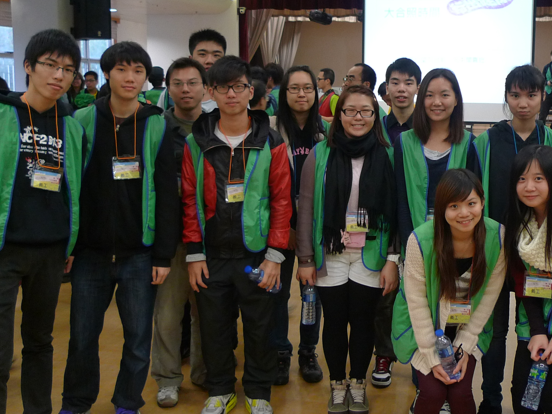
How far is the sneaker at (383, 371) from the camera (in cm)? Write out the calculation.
Edges: (383, 356), (380, 388)
Actual size across the line of sight ≈ 17.4 cm
Size in the image = √((383 − 380)² + (388 − 356)²) = 32 px
Focal length ≈ 690 px
Distance from the camera = focal length × actual size ÷ size in the image = 690 × 17.4 ÷ 32 = 375.2 cm
